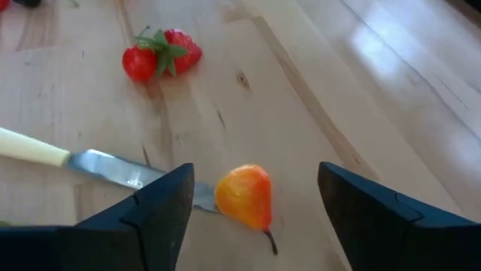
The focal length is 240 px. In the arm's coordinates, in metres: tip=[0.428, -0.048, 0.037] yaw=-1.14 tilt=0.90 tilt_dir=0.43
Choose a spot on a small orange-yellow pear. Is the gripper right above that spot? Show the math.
Small orange-yellow pear: at (244, 196)
Spot straight below the gripper: (258, 190)
Error right in the image ~ -0.007 m
Error up in the image ~ -0.003 m
Image right, in the arm's axes = (cos(yaw), sin(yaw)) = (cos(-1.14), sin(-1.14)) = (0.418, -0.909)
Image up, in the arm's axes = (-sin(yaw), cos(yaw)) = (0.909, 0.418)
Move = error right * image right + error up * image up = -0.007 * (0.418, -0.909) + (-0.003) * (0.909, 0.418) = (-0.006, 0.005) m
Target = tip + move = (0.428, -0.048) + (-0.006, 0.005) = (0.422, -0.043) m
Distance to move = sqrt((-0.006)**2 + 0.005**2) = 0.008 m
Lined up (within 0.02 m)? 0.008 < 0.02, so yes
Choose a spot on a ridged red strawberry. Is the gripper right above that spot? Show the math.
Ridged red strawberry: at (181, 47)
Spot straight below the gripper: (258, 190)
Error right in the image ~ -0.051 m
Error up in the image ~ 0.098 m
Image right, in the arm's axes = (cos(yaw), sin(yaw)) = (cos(-1.14), sin(-1.14)) = (0.418, -0.909)
Image up, in the arm's axes = (-sin(yaw), cos(yaw)) = (0.909, 0.418)
Move = error right * image right + error up * image up = -0.051 * (0.418, -0.909) + 0.098 * (0.909, 0.418) = (0.068, 0.087) m
Target = tip + move = (0.428, -0.048) + (0.068, 0.087) = (0.496, 0.039) m
Distance to move = sqrt(0.068**2 + 0.087**2) = 0.110 m
Lined up (within 0.02 m)? 0.110 >= 0.02, so no
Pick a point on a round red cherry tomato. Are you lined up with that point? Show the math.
Round red cherry tomato: at (139, 63)
Spot straight below the gripper: (258, 190)
Error right in the image ~ -0.080 m
Error up in the image ~ 0.089 m
Image right, in the arm's axes = (cos(yaw), sin(yaw)) = (cos(-1.14), sin(-1.14)) = (0.418, -0.909)
Image up, in the arm's axes = (-sin(yaw), cos(yaw)) = (0.909, 0.418)
Move = error right * image right + error up * image up = -0.080 * (0.418, -0.909) + 0.089 * (0.909, 0.418) = (0.047, 0.110) m
Target = tip + move = (0.428, -0.048) + (0.047, 0.110) = (0.475, 0.062) m
Distance to move = sqrt(0.047**2 + 0.110**2) = 0.120 m
Lined up (within 0.02 m)? 0.120 >= 0.02, so no
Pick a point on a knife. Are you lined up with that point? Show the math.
Knife: at (91, 165)
Spot straight below the gripper: (258, 190)
Error right in the image ~ -0.099 m
Error up in the image ~ 0.018 m
Image right, in the arm's axes = (cos(yaw), sin(yaw)) = (cos(-1.14), sin(-1.14)) = (0.418, -0.909)
Image up, in the arm's axes = (-sin(yaw), cos(yaw)) = (0.909, 0.418)
Move = error right * image right + error up * image up = -0.099 * (0.418, -0.909) + 0.018 * (0.909, 0.418) = (-0.025, 0.098) m
Target = tip + move = (0.428, -0.048) + (-0.025, 0.098) = (0.403, 0.050) m
Distance to move = sqrt((-0.025)**2 + 0.098**2) = 0.101 m
Lined up (within 0.02 m)? 0.101 >= 0.02, so no
